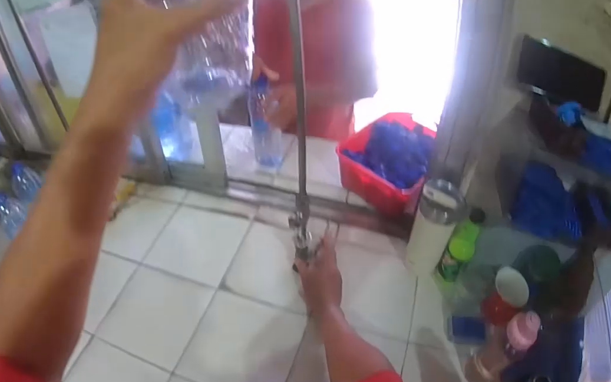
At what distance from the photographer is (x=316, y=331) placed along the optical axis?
63.3cm

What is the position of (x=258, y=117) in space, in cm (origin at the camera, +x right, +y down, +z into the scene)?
(-11.2, -18.4, 89.1)

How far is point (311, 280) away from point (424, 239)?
249 millimetres

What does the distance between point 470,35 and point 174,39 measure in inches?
19.61

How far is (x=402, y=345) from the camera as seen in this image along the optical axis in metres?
0.635

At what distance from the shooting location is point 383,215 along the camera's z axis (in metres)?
0.852

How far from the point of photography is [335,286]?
67.1 cm

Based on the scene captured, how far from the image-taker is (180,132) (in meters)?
0.946

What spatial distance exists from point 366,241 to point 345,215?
0.086m

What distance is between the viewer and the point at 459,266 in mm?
674

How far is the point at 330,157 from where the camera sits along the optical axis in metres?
0.998

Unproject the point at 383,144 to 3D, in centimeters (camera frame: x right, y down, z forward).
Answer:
(20.9, -12.2, 93.3)

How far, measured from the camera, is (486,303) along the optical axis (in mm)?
675

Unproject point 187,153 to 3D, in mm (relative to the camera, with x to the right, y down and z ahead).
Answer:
(-330, -110, 989)

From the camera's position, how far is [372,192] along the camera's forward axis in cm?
86.5
